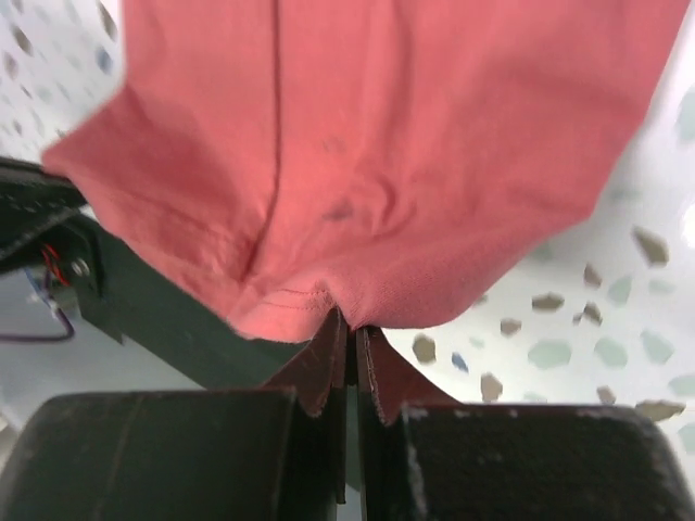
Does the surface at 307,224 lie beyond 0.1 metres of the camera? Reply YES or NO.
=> YES
